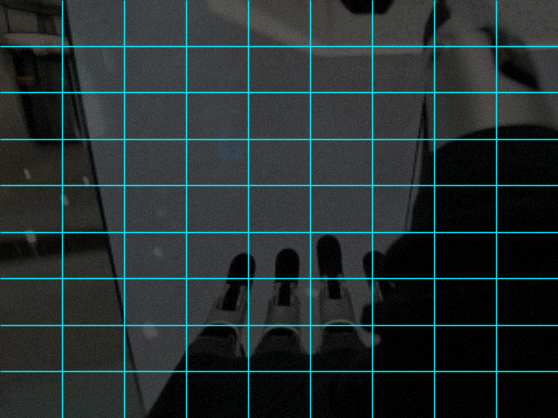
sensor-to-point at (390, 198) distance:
758 mm
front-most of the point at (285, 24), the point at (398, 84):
the point at (285, 24)
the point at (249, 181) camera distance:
645 mm
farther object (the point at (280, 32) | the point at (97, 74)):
the point at (97, 74)
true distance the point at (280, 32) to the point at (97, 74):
335 mm
